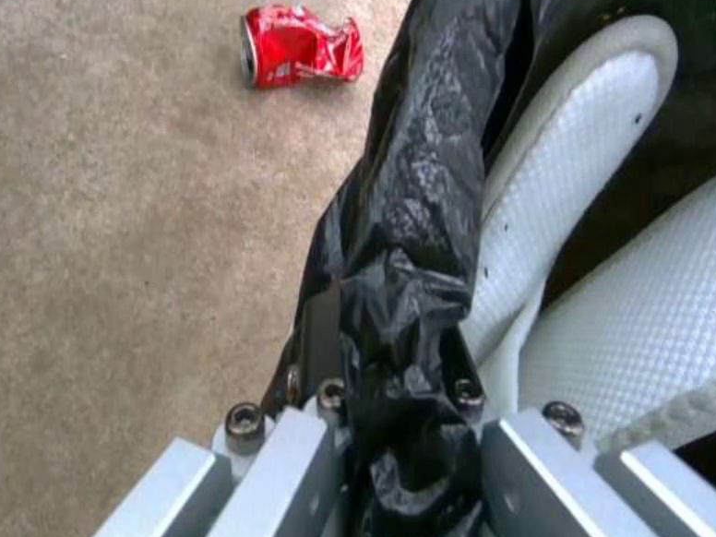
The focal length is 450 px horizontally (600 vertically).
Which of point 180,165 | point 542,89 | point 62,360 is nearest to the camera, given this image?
point 542,89

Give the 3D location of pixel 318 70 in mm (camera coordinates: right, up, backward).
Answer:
(-43, 158, -486)

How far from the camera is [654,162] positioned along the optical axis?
18.8 centimetres

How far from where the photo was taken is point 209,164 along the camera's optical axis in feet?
1.46

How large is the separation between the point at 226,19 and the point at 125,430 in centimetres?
36.2

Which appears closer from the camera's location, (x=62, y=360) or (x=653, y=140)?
(x=653, y=140)

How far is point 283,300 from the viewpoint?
0.42 m

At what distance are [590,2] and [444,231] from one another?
0.282ft

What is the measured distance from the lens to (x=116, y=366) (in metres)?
0.35

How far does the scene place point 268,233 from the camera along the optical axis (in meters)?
0.44

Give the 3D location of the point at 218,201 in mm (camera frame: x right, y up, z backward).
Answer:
(-137, 49, -434)

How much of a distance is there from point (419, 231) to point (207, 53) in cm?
45.7

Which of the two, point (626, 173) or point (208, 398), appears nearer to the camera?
point (626, 173)

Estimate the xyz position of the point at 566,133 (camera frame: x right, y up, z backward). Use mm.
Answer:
(71, 35, -161)

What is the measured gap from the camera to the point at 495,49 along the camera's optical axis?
0.472ft

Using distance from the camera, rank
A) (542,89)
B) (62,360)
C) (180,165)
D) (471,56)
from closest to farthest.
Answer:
(471,56), (542,89), (62,360), (180,165)

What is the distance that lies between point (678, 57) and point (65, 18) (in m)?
0.54

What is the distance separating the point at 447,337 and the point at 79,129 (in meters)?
0.44

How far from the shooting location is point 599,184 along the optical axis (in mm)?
177

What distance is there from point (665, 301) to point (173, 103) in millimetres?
443

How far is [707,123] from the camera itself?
0.17m

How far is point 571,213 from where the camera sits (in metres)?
0.18

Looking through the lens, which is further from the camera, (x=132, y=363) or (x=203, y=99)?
(x=203, y=99)
